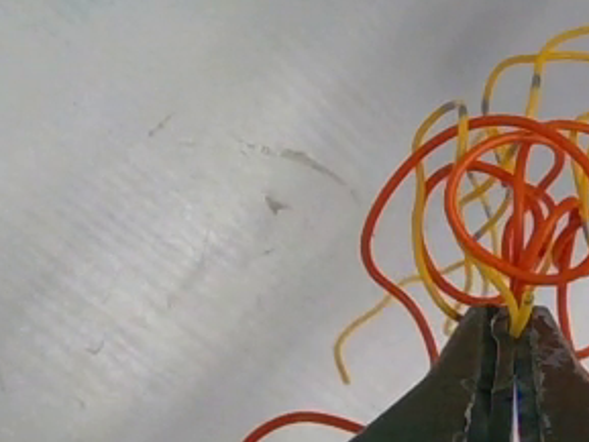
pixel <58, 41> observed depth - 24.5 cm
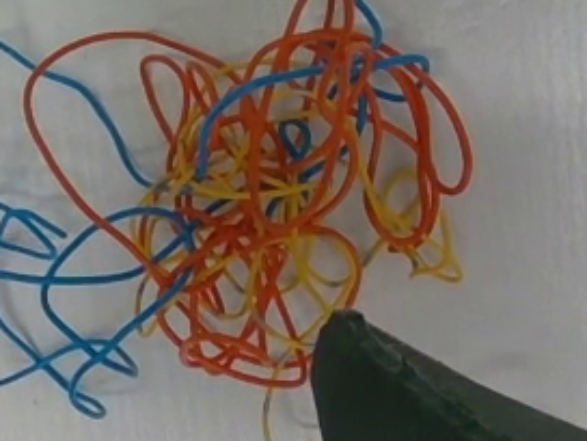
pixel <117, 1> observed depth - 25.9 cm
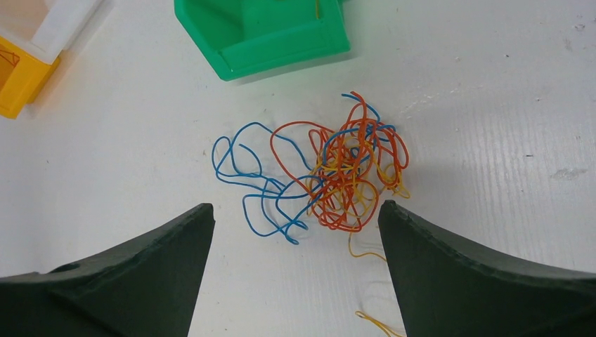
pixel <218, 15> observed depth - 26.0 cm
